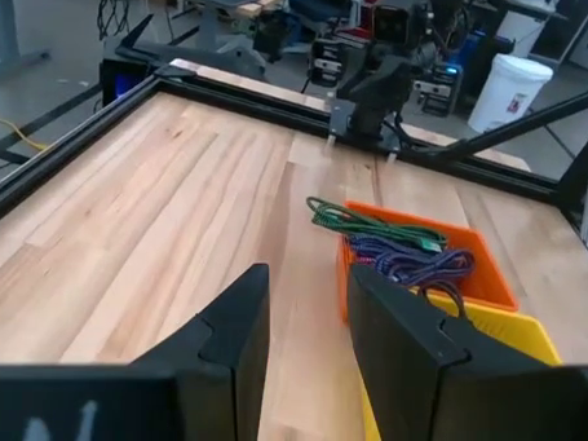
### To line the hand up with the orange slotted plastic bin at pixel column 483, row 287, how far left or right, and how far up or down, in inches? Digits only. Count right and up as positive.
(7.7, -6.1)

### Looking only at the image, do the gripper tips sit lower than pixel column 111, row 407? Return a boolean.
false

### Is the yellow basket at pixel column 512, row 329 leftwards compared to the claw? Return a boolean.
false

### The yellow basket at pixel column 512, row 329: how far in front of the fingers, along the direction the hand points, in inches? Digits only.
7.9

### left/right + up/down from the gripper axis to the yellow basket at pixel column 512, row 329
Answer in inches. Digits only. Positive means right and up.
(7.5, -6.2)

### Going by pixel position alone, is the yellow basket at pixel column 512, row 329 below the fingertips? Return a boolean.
true

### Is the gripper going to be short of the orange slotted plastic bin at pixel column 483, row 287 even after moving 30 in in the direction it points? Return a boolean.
false

